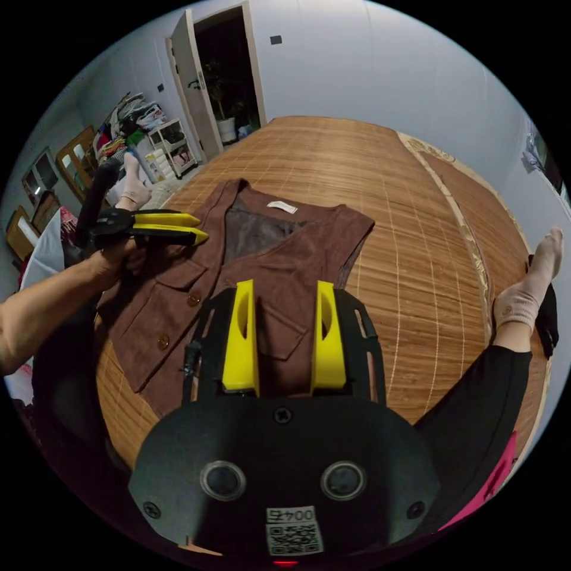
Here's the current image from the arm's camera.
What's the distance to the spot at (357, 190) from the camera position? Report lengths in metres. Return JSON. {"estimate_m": 0.371}
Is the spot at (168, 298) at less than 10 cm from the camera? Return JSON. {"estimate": false}
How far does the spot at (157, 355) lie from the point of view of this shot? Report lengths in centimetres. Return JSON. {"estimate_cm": 22.1}
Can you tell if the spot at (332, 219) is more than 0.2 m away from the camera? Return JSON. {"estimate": true}
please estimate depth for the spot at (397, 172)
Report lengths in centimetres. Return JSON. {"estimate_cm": 42.0}
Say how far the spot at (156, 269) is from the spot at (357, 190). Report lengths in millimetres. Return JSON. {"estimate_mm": 528}
